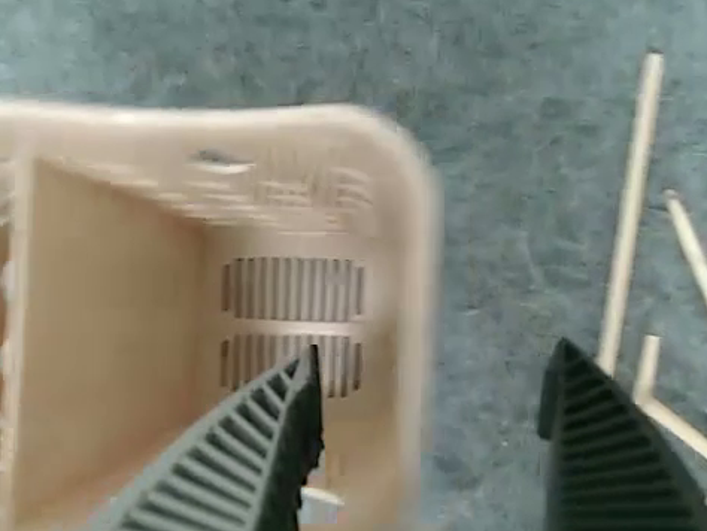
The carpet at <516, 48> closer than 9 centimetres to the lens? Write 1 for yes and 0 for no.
0
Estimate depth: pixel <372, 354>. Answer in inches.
approximately 9.3 inches
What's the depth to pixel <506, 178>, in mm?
approximately 223 millimetres
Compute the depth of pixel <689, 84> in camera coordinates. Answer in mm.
approximately 217 millimetres
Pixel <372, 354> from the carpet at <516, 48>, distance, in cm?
approximately 11.3 centimetres
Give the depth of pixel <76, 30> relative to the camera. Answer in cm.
approximately 24.0 centimetres
